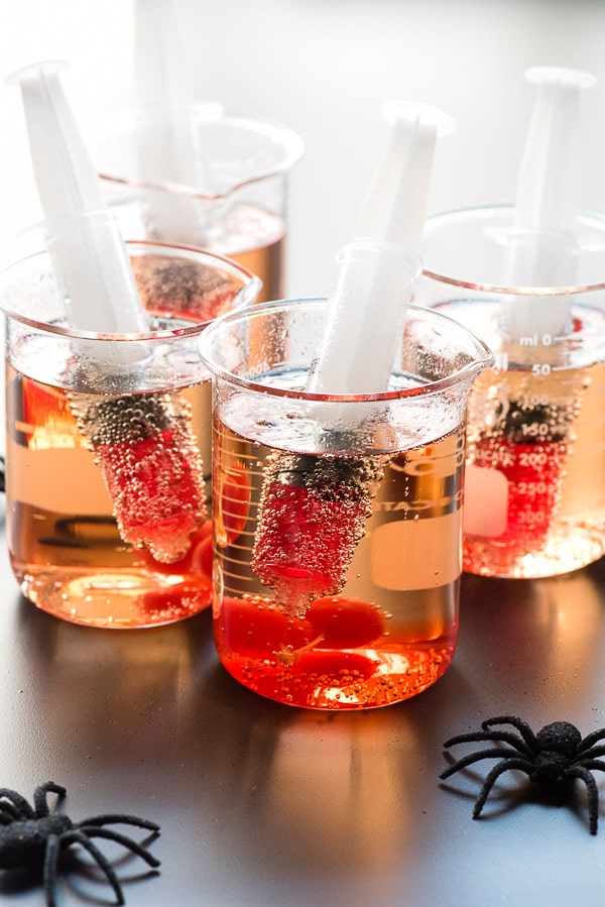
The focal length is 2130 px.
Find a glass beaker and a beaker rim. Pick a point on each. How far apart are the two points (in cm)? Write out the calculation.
Glass beaker: at (336, 508), depth ≈ 63.5 cm
Beaker rim: at (385, 395), depth ≈ 62.1 cm
Gap in the image plane ≈ 3.6 cm
Depth gap = 63.5 - 62.1 = 1.4 cm
Total distance = √(gap in the image plane² + depth gap²) = √(3.6² + 1.4²) = 3.9 cm
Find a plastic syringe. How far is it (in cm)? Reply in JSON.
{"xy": [349, 364], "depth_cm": 65.1}
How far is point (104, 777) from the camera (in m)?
0.64
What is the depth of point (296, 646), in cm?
65.2
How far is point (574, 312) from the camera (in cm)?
73.8
